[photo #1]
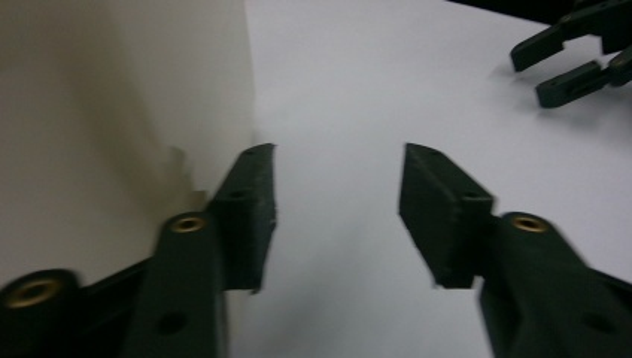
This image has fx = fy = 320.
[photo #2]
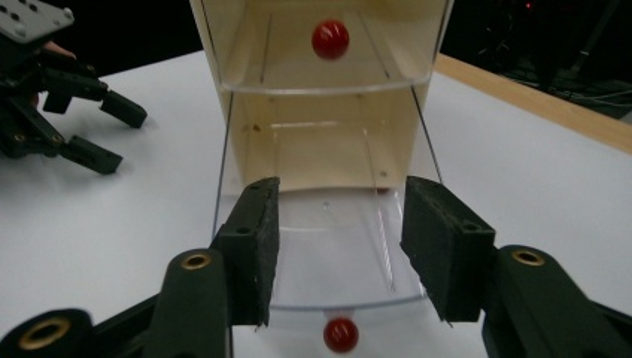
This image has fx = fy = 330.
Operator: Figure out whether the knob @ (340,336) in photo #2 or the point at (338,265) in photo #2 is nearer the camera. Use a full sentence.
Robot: In the comparison between the point at (338,265) in photo #2 and the knob @ (340,336) in photo #2, the closer to the camera is the knob @ (340,336) in photo #2.
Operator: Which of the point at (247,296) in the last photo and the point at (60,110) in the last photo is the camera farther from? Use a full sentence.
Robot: Between the point at (247,296) in the last photo and the point at (60,110) in the last photo, the more distant from the lens is the point at (60,110) in the last photo.
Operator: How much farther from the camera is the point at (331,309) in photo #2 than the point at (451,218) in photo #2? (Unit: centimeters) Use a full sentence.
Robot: Measured from the camera, the point at (331,309) in photo #2 sits behind the point at (451,218) in photo #2 by 12.2 cm.
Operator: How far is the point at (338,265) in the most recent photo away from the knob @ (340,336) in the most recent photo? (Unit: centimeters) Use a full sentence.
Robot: The 3D distance between the point at (338,265) in the most recent photo and the knob @ (340,336) in the most recent photo comes to 8.3 cm.
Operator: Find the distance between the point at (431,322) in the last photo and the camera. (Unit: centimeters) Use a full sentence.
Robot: The distance between the lens and the point at (431,322) in the last photo is 19.2 cm.
